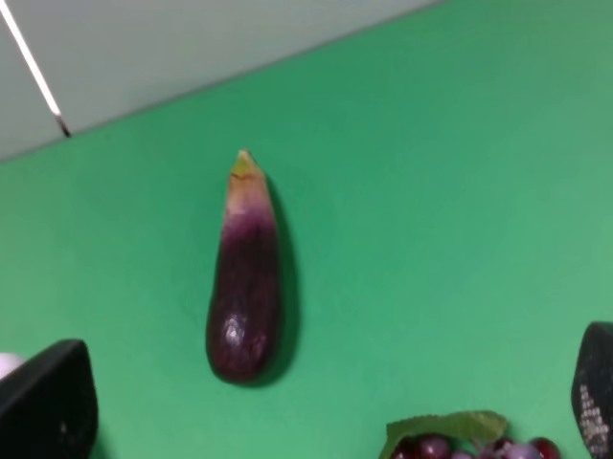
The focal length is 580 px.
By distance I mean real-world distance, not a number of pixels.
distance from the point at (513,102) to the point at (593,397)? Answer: 330 millimeters or so.
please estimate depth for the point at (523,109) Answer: Somewhere near 387 millimeters.
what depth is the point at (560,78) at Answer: Looks like 405 millimeters.
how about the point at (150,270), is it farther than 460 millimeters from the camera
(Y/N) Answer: N.
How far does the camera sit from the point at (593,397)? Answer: Somewhere near 94 millimeters.
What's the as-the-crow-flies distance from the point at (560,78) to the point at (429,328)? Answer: About 219 millimeters, straight-line.
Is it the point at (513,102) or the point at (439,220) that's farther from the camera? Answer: The point at (513,102) is farther.
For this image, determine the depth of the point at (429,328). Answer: Around 297 millimeters.
